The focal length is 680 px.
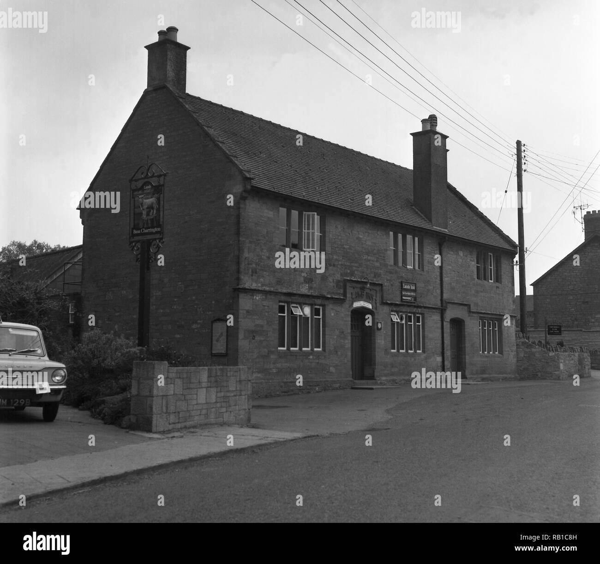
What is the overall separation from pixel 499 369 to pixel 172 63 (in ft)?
67.8

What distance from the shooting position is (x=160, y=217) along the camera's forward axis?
23.6 m

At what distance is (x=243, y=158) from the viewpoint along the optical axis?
22.6 meters

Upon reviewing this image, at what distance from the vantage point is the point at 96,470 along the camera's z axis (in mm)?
9031

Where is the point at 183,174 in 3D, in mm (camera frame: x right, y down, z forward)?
(-3944, -3609, 23047)

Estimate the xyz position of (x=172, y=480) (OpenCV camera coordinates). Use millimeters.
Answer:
(-1621, 2516, 8688)

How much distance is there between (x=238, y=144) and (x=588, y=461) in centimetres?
1699

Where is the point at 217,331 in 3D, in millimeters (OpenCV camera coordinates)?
(-2579, 1551, 21281)

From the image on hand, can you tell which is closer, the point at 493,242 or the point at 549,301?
the point at 493,242

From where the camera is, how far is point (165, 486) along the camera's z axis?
27.0 feet

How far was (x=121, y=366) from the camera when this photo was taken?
53.6 feet

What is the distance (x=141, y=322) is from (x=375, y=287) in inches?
346

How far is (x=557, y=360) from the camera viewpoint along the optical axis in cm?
3378

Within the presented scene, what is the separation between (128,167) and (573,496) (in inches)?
829

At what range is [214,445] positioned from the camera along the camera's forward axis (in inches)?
438

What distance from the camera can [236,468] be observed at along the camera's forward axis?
9398 mm

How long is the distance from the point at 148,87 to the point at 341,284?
9960mm

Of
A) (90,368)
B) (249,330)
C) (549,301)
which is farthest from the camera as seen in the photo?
(549,301)

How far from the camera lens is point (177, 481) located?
8.56m

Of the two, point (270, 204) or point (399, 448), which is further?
point (270, 204)

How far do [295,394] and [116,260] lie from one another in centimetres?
832
